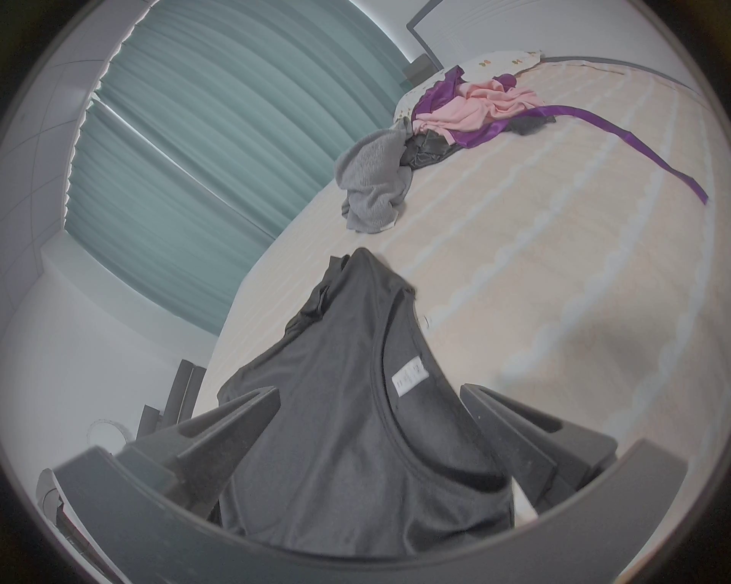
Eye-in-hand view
The camera's distance to the spot at pixel (190, 316) comes out to 188.3 centimeters.
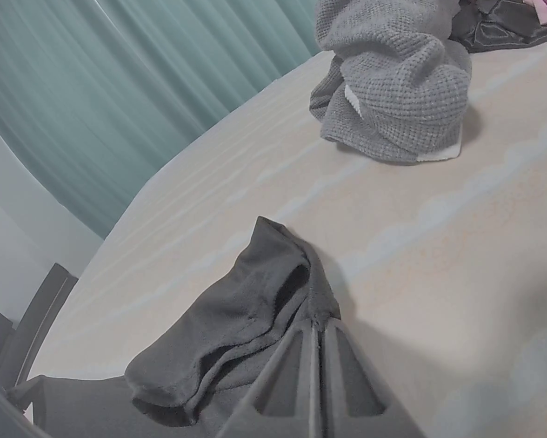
The camera's distance to the spot at pixel (235, 120) comes out to 72.1 centimeters.
